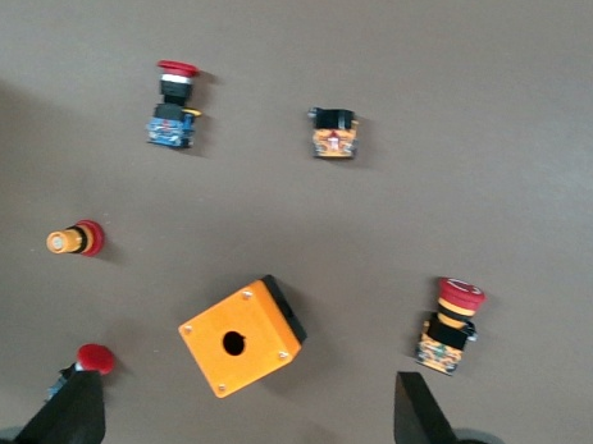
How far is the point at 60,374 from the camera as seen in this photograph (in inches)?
20.08

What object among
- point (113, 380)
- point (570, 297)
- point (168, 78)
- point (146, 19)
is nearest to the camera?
point (570, 297)

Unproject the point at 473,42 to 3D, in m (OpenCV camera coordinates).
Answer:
(0.148, -0.151, 0.415)

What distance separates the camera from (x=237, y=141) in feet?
1.548

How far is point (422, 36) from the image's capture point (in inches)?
16.71

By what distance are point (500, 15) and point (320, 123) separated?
0.172m

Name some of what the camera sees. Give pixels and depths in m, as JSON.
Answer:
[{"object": "red-capped push button", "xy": [450, 325], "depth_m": 0.412}, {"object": "orange box", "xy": [242, 337], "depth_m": 0.432}]

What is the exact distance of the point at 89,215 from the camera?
0.518 m

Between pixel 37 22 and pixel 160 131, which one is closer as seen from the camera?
pixel 160 131

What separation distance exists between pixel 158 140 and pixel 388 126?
0.212m

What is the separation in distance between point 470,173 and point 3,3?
0.514 m

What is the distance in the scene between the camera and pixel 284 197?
1.524ft

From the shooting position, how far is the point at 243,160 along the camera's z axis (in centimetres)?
47.2

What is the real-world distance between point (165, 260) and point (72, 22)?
0.265 meters

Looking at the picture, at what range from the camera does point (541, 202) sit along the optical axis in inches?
16.21

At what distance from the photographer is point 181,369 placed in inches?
19.88

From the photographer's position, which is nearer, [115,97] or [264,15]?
[264,15]

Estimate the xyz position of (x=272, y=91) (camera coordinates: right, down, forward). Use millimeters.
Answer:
(-23, -121, 460)
